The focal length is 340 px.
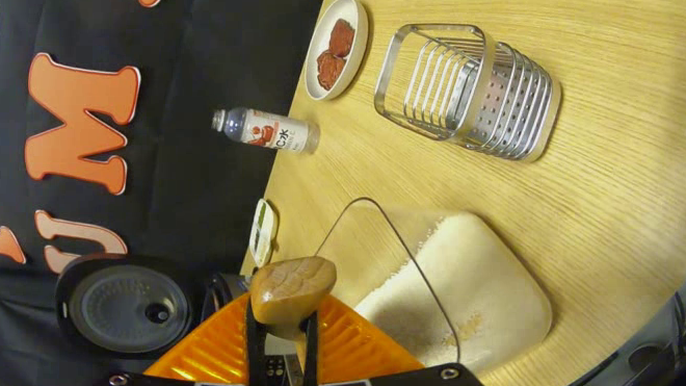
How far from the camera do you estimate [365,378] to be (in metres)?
0.09

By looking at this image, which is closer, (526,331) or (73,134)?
(526,331)

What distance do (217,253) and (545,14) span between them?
3.415 ft

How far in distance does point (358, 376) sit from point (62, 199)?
980 mm

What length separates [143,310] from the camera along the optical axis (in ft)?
1.49

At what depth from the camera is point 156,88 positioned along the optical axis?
64.9 cm

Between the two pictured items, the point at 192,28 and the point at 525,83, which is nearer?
the point at 525,83

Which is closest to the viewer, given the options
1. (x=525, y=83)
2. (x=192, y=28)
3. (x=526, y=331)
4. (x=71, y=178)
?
(x=525, y=83)

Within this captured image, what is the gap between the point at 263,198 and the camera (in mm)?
921

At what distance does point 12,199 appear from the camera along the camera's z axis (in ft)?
2.01

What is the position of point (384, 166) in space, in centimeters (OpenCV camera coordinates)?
(5.2, -3.6, 41.5)

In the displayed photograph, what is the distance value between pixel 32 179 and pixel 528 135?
1.05 metres

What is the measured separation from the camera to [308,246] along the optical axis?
0.60 metres

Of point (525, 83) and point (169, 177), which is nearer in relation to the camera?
point (525, 83)

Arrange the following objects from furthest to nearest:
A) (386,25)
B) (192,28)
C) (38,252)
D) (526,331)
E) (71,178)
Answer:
(38,252)
(71,178)
(192,28)
(386,25)
(526,331)

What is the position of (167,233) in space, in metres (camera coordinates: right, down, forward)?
(-0.506, 0.152, 0.878)

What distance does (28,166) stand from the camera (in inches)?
23.29

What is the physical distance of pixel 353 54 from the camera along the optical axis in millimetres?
455

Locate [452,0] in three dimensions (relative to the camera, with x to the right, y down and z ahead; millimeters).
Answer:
(135, -231, 297)

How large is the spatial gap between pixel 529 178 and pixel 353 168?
0.963ft

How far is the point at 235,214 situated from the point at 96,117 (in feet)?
1.63

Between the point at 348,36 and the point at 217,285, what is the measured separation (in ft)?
1.61

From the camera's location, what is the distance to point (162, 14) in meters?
0.56
